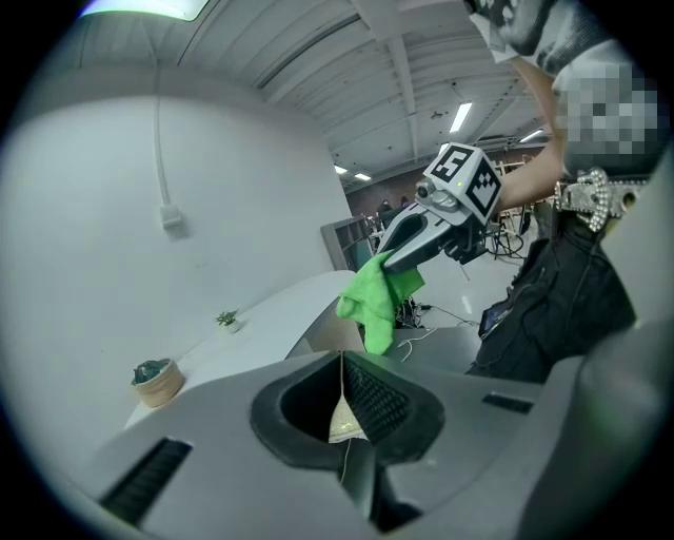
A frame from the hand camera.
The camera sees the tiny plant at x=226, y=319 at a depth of 56cm.
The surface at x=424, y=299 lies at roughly 201cm from the camera.
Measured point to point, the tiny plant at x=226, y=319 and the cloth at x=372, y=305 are 63cm apart.
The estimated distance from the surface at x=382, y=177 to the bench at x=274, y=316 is 560cm.
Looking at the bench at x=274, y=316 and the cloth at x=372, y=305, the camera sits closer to the cloth.
